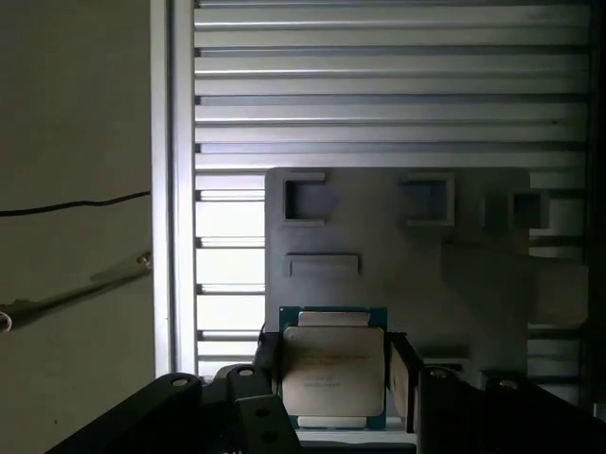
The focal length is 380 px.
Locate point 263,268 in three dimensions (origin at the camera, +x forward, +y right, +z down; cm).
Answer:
(31.5, -3.4, 3.1)

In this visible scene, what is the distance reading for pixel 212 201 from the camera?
0.315 meters

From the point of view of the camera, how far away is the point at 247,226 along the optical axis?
0.314 metres

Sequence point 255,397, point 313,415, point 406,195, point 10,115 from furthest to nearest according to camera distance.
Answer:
point 10,115, point 406,195, point 313,415, point 255,397

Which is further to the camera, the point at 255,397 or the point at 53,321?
the point at 53,321

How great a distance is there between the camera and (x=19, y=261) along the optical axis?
1.145 metres

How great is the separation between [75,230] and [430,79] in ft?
3.822

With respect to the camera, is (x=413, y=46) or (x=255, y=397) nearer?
(x=255, y=397)

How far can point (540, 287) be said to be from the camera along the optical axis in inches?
6.66

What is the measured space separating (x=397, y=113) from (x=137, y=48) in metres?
1.099

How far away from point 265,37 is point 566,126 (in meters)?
0.261

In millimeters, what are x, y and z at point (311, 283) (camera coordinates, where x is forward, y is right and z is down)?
(308, 7, 42)

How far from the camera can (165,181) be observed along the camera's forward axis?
31.3cm

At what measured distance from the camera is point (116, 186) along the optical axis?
1.135 metres

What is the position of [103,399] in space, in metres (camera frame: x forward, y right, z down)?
(1.171, -0.633, 0.532)

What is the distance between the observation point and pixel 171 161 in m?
0.318

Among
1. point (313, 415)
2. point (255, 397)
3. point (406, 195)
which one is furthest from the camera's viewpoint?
point (406, 195)

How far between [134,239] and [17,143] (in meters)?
0.464

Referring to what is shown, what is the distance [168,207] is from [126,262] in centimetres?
94.1

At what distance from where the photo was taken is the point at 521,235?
0.308m

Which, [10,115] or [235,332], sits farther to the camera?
[10,115]

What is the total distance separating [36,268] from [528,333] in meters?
1.315

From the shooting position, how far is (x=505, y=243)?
0.307 meters
